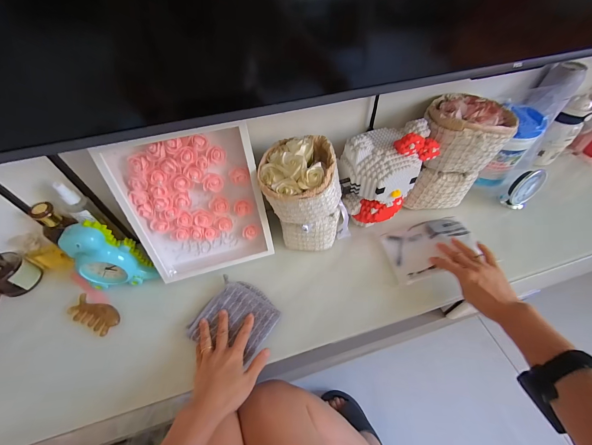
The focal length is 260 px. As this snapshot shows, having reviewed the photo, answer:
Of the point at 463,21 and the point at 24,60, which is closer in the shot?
the point at 24,60

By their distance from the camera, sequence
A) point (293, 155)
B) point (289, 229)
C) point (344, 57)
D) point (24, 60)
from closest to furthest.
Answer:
point (293, 155), point (289, 229), point (24, 60), point (344, 57)

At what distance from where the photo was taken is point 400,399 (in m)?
0.822

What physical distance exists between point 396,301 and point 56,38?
100.4cm

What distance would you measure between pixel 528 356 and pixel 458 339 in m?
0.471

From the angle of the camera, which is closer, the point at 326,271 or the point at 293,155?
the point at 293,155

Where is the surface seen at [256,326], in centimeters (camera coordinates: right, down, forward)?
(-6.9, 18.0, 45.0)

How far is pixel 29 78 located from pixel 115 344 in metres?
0.649

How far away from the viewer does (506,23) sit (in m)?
1.432

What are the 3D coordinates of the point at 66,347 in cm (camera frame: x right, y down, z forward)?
(-38.9, 21.2, 44.0)

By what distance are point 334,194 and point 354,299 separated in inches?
8.11

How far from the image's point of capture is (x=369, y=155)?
0.448m

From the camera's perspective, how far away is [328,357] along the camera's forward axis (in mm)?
675

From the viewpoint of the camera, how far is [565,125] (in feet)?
2.021

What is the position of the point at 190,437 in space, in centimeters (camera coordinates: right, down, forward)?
(-11.9, 24.1, 29.2)

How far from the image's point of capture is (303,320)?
472mm

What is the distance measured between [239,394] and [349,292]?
253 mm

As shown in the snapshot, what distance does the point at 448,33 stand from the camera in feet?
5.603

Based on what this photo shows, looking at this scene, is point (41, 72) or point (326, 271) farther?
point (41, 72)

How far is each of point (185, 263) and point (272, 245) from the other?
0.176 m

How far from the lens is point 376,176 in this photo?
45.3 cm

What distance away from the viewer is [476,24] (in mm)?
1518

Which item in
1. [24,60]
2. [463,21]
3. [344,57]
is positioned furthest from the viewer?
[344,57]
